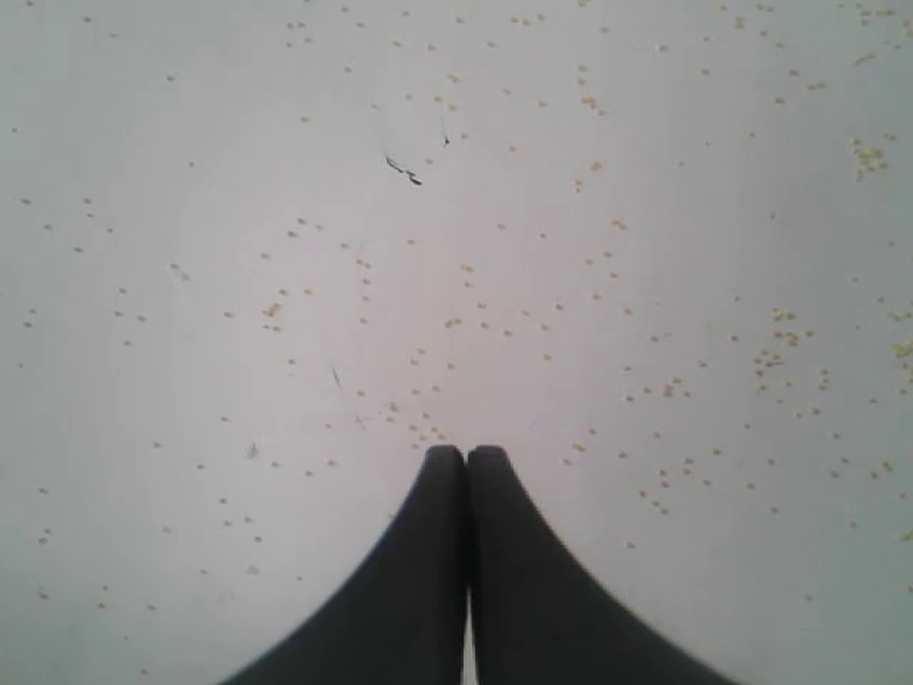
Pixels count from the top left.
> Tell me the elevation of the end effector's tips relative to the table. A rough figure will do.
10 centimetres
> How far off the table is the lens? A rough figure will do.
22 centimetres
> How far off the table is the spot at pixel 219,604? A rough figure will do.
0 centimetres
